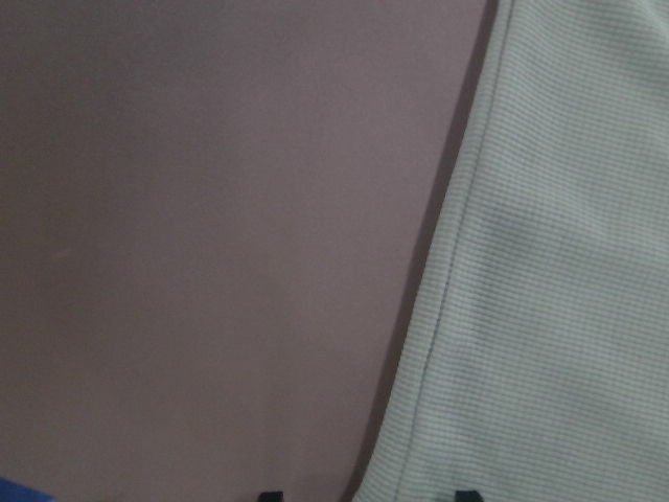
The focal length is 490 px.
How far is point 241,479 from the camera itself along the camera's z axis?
0.153 metres

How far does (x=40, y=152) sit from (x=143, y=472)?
10.7 centimetres

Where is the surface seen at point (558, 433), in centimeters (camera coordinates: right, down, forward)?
(7.2, 5.8, 15.6)

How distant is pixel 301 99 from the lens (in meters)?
0.160

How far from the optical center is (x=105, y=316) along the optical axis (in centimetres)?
15.4

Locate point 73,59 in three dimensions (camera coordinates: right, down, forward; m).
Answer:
(-0.086, -0.064, 0.159)

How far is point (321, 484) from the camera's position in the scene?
15.3cm

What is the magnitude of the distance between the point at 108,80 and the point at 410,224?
10.9 cm

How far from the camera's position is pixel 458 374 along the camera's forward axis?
156 millimetres

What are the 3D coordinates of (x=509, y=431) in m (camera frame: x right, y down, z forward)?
(0.056, 0.057, 0.156)

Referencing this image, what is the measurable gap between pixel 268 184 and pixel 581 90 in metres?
0.110

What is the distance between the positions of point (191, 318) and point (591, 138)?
0.473 feet

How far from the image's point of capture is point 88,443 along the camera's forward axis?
0.152 meters

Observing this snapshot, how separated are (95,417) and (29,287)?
1.83 inches

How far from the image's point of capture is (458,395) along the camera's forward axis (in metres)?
0.156

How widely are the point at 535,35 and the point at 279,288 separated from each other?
12.0 cm

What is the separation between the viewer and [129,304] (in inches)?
6.09

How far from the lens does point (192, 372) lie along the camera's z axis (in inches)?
6.07
